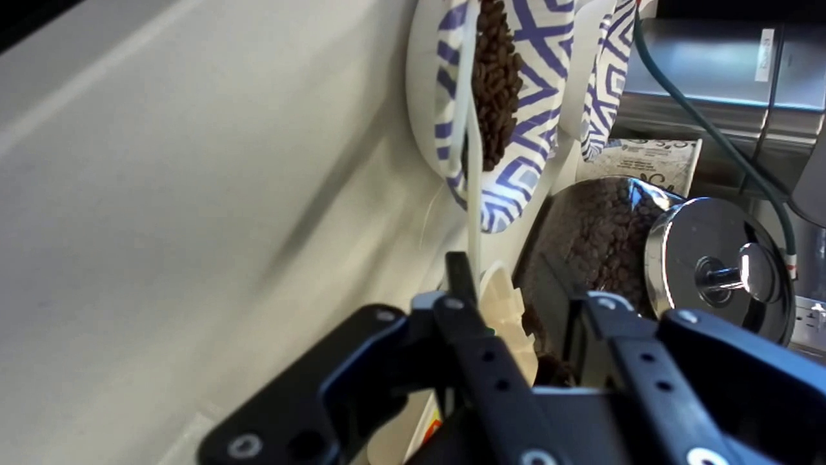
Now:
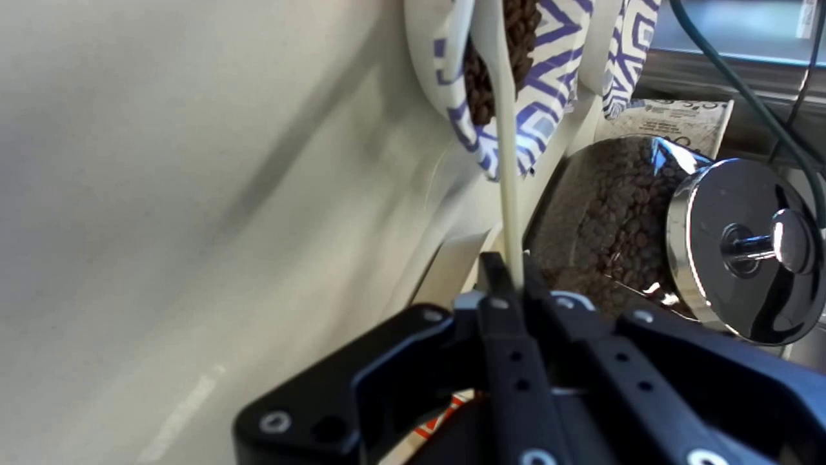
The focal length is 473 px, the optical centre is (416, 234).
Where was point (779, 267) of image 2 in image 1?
[750, 296]
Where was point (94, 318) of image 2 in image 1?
[159, 372]
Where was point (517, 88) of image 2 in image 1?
[504, 145]
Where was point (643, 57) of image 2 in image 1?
[616, 103]
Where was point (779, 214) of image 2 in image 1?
[746, 248]
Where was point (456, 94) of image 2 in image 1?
[454, 167]
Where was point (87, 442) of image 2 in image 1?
out of view
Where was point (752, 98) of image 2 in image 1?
[718, 136]
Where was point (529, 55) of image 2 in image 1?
[513, 116]
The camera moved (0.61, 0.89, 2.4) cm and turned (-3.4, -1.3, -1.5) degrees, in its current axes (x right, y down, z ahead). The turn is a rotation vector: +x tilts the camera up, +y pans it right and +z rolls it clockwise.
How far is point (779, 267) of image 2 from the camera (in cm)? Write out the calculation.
In image 1: (750, 296)
Lens distortion: small
Without the rotation = (750, 296) rotated by (3.4, 1.3, 1.5) degrees = (763, 277)
Disparity in x = 763 - 779 = -16 px
Pixels from centre = 763 - 416 = 347 px
Depth = (focal length * move right - pixels from centre * move ahead) / disparity = (473 * 0.61 - 347 * 2.4) / (-16) = (288.53 - 832.8) / (-16) = -544.27 / (-16) = 34.0 cm
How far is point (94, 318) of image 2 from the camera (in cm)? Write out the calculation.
In image 1: (159, 372)
Lens distortion: small
Without the rotation = (159, 372) rotated by (3.4, 1.3, 1.5) degrees = (173, 334)
Disparity in x = 173 - 94 = 79 px
Pixels from centre = 173 - 416 = -243 px
Depth = (focal length * move right - pixels from centre * move ahead) / disparity = (473 * 0.61 - (-243) * 2.4) / 79 = (288.53 - (-583.2)) / 79 = 871.73 / 79 = 11.0 cm
